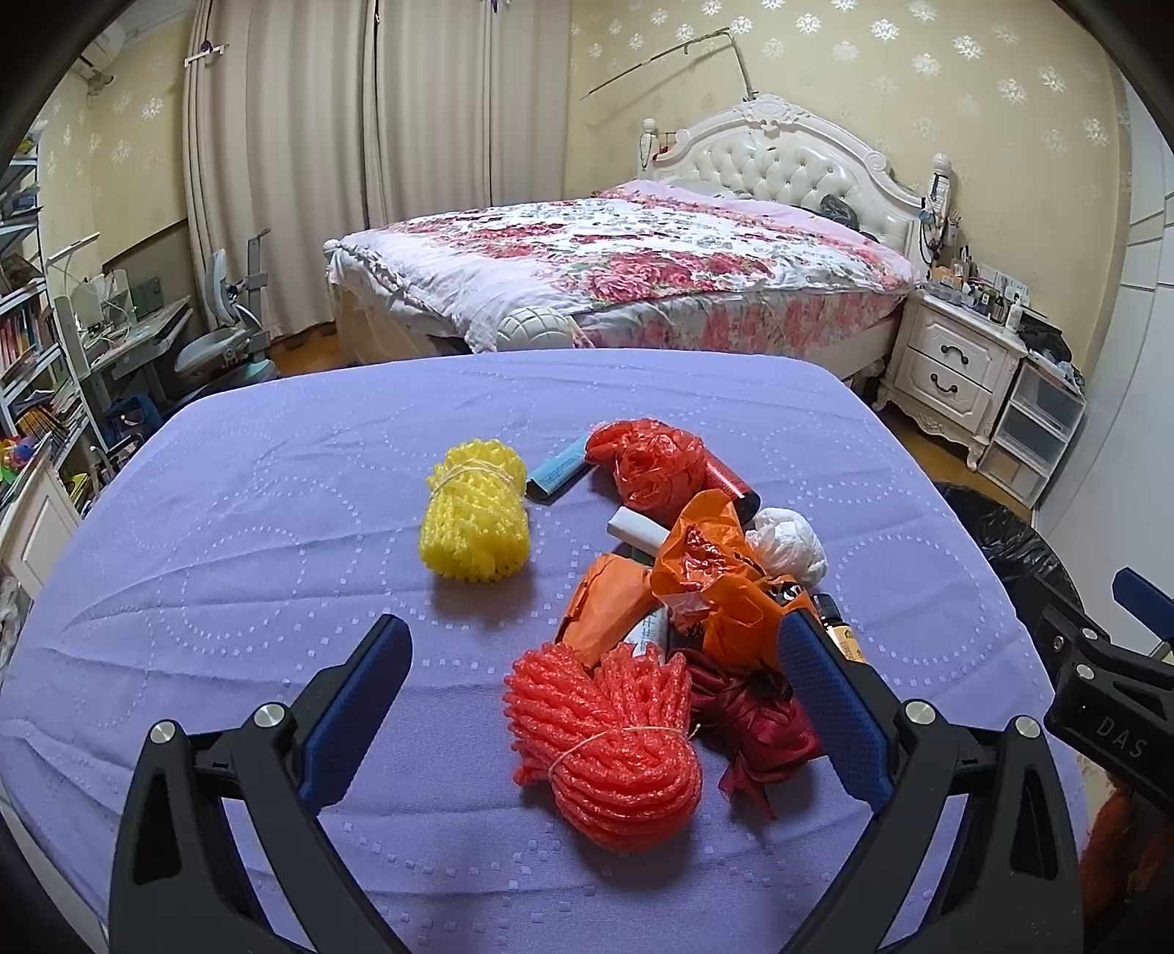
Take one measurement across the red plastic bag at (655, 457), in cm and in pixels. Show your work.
Physical size ≈ 4.8 cm
Edge pixels: (617, 490), (687, 431)
Size in the image = √((687 - 617)² + (490 - 431)²) = 92 px
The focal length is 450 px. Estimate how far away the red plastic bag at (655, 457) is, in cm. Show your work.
Depth = focal length × physical size / size in the image = 450 × 4.8 / 92 = 23.5 cm
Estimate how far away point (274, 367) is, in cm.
172.5
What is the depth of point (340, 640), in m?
0.177
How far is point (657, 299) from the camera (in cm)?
62.2
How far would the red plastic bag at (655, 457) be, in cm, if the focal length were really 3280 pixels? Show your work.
Depth = focal length × physical size / size in the image = 3280 × 4.8 / 92 = 171.1 cm
